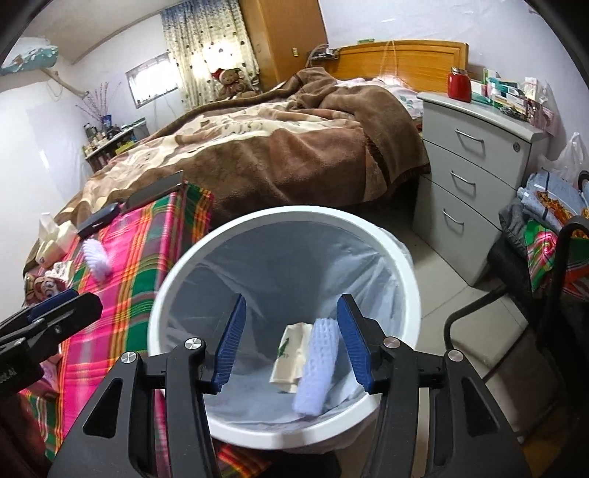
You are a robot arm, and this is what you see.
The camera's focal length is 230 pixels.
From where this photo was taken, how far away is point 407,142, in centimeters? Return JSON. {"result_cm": 60.1}
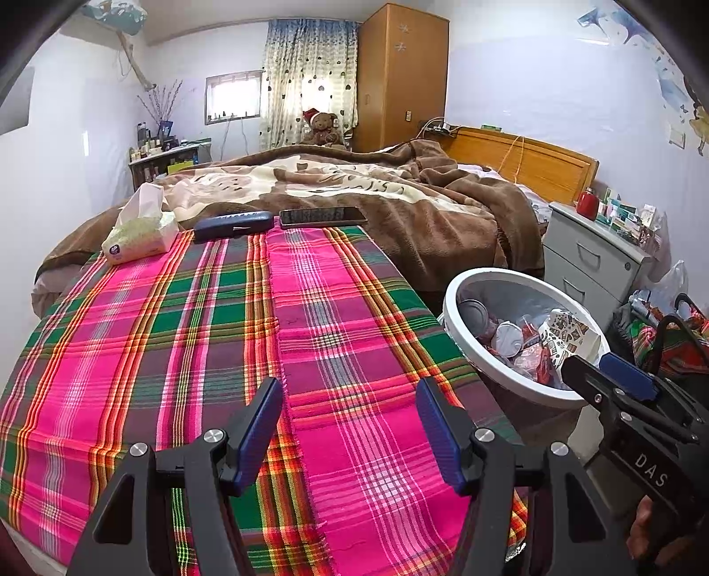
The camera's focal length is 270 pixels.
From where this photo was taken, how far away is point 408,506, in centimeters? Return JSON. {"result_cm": 12.8}
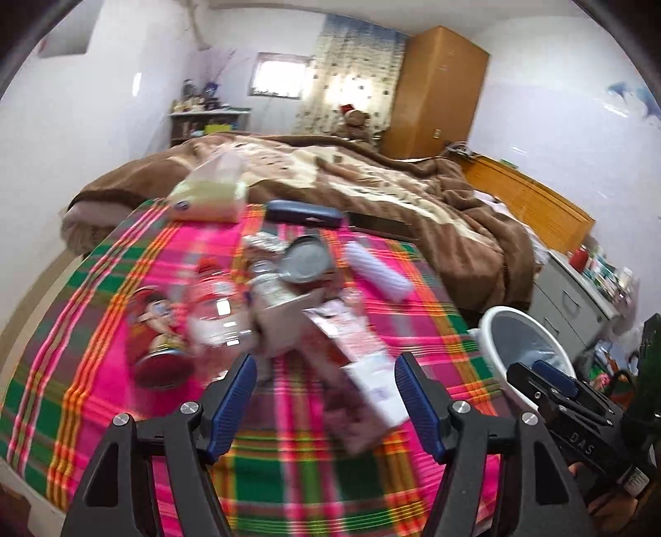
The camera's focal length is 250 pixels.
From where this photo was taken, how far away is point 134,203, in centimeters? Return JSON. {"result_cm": 48.6}
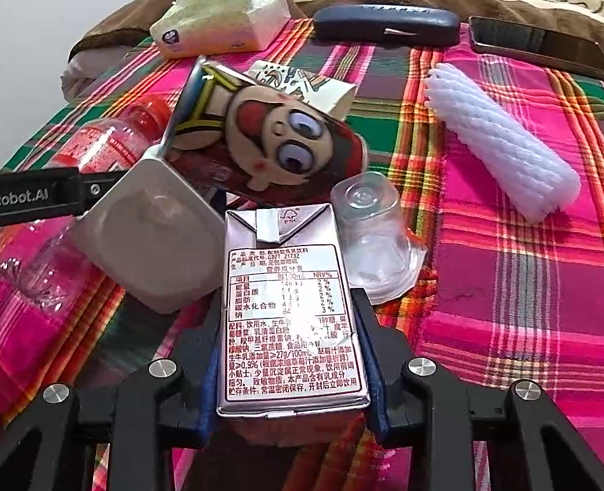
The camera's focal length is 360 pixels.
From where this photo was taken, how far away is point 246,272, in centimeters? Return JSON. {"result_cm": 10.5}
